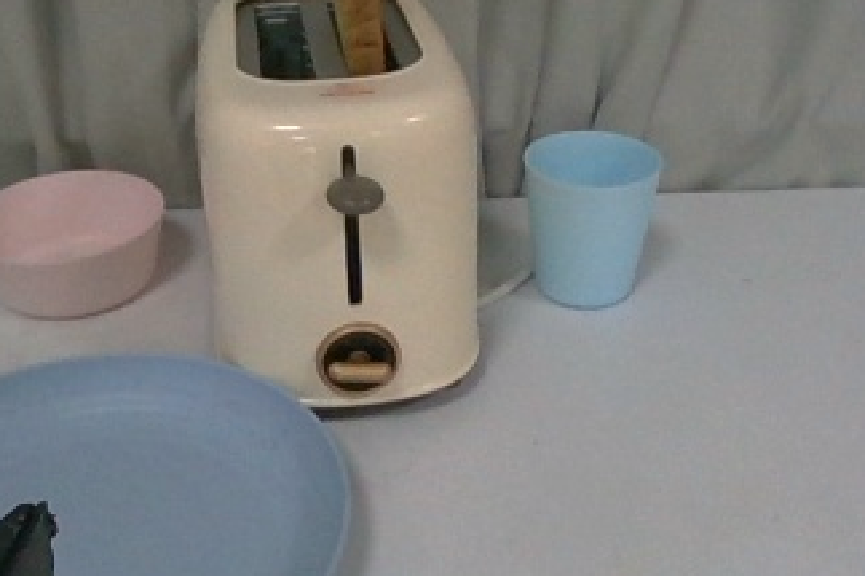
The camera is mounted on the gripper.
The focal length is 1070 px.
How far in the gripper's pointing direction does the blue plate seen at 79,539 lie beyond the fingertips, in cm? Number only. Answer: 26.5
sideways offset the blue plate seen at 79,539 vs gripper
Give it in cm. Answer: left: 13.1
